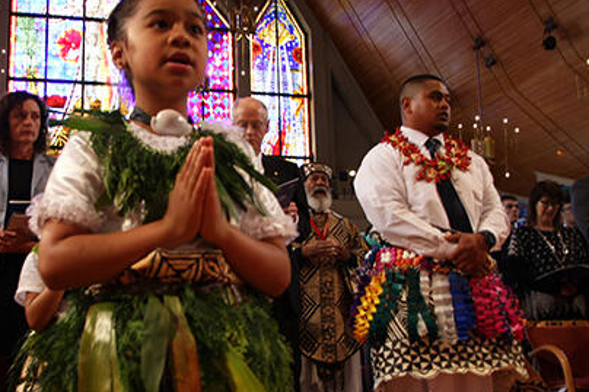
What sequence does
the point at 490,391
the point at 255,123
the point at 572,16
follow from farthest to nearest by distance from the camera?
the point at 572,16
the point at 255,123
the point at 490,391

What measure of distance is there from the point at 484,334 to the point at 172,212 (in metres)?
1.87

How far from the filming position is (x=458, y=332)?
8.86 ft

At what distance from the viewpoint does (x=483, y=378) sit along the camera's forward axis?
9.17 feet

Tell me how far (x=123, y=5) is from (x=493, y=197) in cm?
198

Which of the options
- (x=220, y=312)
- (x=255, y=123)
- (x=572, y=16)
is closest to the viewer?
(x=220, y=312)

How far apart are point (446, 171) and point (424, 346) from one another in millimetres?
673

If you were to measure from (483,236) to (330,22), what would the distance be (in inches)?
449

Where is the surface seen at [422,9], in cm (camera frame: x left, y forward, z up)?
(-184, 1151, 272)

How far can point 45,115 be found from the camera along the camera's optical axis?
3.38m

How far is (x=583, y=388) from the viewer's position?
4082 mm

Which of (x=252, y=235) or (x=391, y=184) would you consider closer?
(x=252, y=235)

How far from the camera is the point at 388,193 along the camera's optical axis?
292 centimetres

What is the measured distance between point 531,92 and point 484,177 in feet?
28.4

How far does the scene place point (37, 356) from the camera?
1194mm

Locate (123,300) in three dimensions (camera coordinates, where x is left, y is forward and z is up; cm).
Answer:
(26, 117, -16)

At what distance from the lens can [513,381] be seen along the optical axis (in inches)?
116

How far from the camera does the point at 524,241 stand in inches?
203

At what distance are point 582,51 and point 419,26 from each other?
8.25ft

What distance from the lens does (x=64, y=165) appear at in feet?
4.15

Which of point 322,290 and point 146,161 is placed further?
point 322,290

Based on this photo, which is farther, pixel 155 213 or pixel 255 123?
pixel 255 123

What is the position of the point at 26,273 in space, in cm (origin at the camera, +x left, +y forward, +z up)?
(72, 203, -21)
